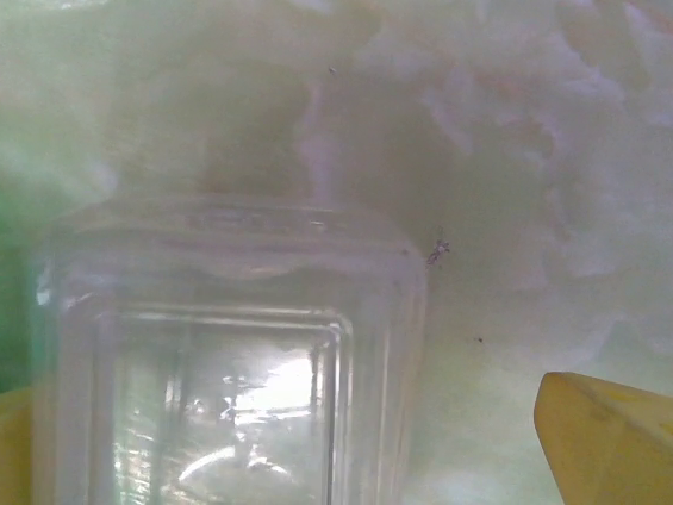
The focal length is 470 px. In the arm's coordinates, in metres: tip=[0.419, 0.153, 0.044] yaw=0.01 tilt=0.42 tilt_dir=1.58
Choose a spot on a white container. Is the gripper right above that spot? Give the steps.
White container: at (229, 343)
Spot straight below the gripper: (303, 360)
Gap right in the picture ≈ -0.018 m
Gap up in the picture ≈ 0.005 m
Picture right, in the arm's axes = (cos(yaw), sin(yaw)) = (cos(0.01), sin(0.01)) = (1.000, 0.010)
Picture up, in the arm's axes = (-sin(yaw), cos(yaw)) = (-0.010, 1.000)
Move = gap right * picture right + gap up * picture up = -0.018 * (1.000, 0.010) + 0.005 * (-0.010, 1.000) = (-0.018, 0.005) m
Goal = tip + move = (0.419, 0.153) + (-0.018, 0.005) = (0.401, 0.158) m
Distance to move = sqrt((-0.018)^2 + 0.005^2) = 0.019 m
Lined up (within 0.02 m)? 0.019 < 0.02, so yes
